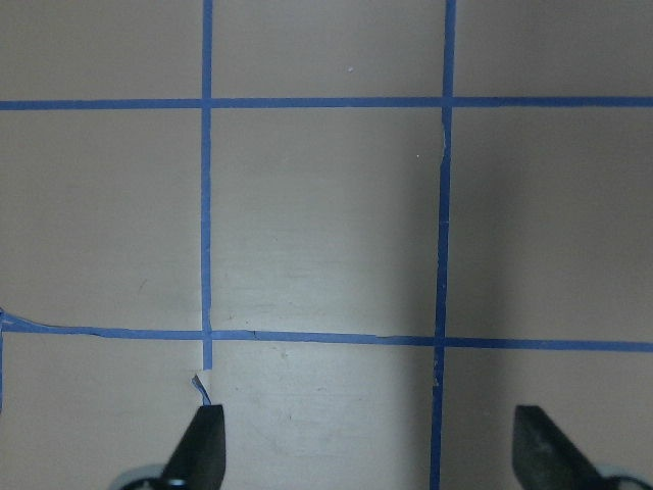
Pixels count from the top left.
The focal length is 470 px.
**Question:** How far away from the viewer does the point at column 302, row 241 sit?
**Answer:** 18.8 inches

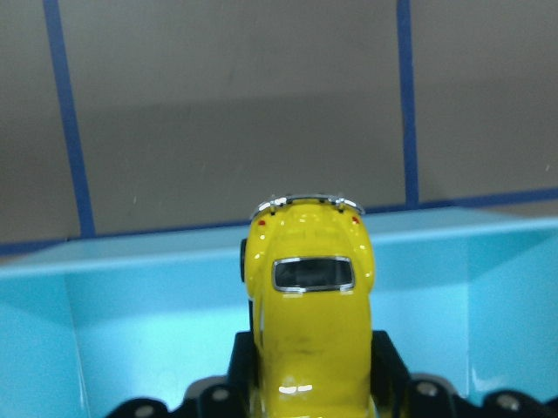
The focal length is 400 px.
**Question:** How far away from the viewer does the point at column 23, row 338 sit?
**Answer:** 9.9 inches

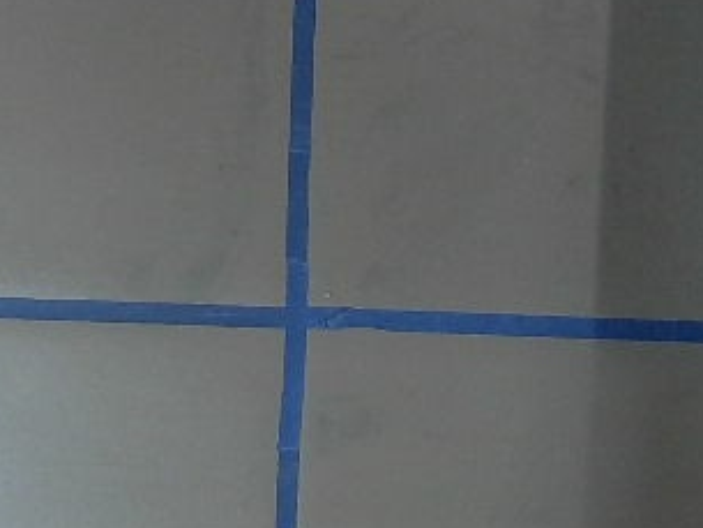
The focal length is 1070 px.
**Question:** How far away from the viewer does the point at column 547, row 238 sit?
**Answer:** 19.8 inches

